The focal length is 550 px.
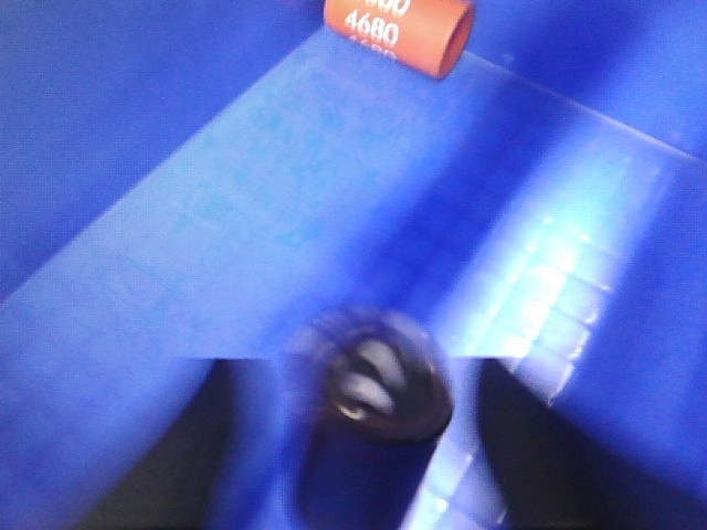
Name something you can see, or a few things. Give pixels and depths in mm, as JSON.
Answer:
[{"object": "small near-black cylindrical capacitor", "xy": [381, 404], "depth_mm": 133}, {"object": "orange cylinder", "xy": [400, 28], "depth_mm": 365}, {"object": "blue plastic bin", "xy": [198, 220], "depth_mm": 303}]

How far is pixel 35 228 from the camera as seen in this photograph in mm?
259

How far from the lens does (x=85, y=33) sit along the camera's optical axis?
0.243 metres

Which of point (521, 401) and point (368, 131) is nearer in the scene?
point (521, 401)

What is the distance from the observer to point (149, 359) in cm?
26.6

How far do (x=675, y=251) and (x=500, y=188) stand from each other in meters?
0.096

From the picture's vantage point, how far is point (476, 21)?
1.131 feet

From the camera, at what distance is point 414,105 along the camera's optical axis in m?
0.361

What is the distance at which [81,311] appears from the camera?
0.271 m

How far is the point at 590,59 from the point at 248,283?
0.234m

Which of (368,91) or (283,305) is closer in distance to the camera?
(283,305)

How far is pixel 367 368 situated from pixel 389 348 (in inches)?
0.40

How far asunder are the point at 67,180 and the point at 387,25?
22.1cm

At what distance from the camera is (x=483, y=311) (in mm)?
293

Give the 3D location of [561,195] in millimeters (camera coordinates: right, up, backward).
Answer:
(121, 30, -326)

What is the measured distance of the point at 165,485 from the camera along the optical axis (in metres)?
0.078

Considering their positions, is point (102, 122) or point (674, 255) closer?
point (102, 122)

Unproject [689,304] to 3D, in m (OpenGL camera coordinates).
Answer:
(0.165, -0.028, -0.278)
